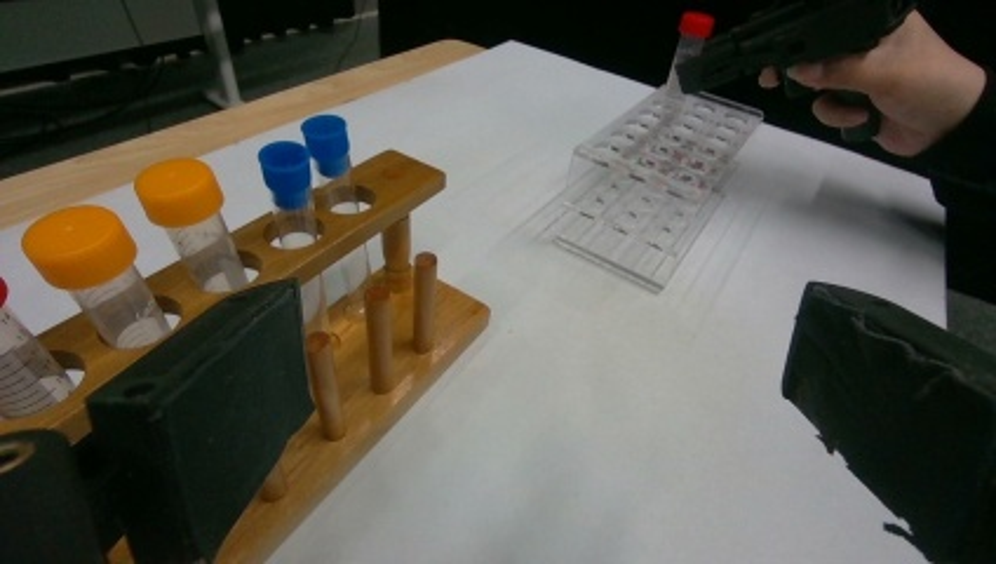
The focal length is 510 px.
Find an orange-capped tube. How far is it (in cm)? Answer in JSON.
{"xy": [78, 243], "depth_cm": 12.4}
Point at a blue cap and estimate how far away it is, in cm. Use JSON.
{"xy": [285, 160], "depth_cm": 16.9}
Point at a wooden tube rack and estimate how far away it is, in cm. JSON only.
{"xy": [395, 182], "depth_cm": 23.1}
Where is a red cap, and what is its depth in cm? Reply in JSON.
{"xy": [696, 24], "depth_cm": 34.8}
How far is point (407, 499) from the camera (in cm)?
21.0
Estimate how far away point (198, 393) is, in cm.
6.1
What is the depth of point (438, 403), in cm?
24.7
